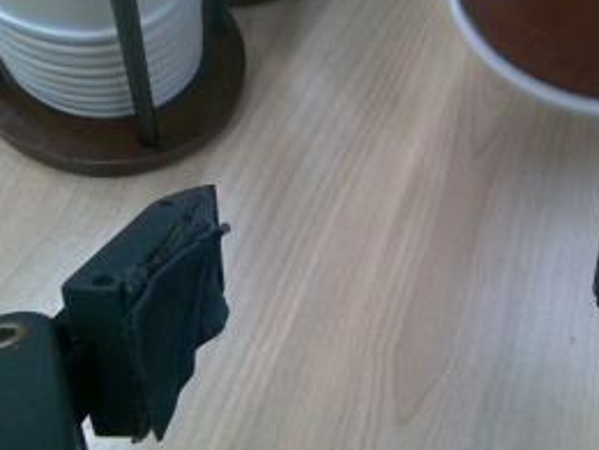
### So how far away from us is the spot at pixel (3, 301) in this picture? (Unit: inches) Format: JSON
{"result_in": 7.1}

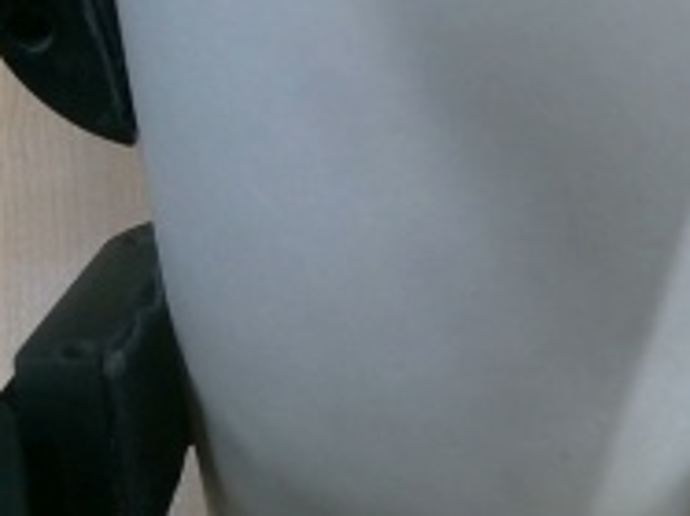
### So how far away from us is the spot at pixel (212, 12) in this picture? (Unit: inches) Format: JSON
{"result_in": 2.0}

